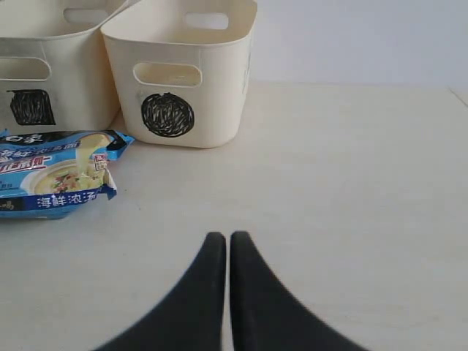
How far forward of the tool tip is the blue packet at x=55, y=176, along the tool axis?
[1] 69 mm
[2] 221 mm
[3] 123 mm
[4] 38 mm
2
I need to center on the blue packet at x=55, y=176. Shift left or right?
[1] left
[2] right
1
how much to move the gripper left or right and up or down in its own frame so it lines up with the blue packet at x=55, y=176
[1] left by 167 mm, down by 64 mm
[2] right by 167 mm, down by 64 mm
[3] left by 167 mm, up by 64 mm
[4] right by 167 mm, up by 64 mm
1
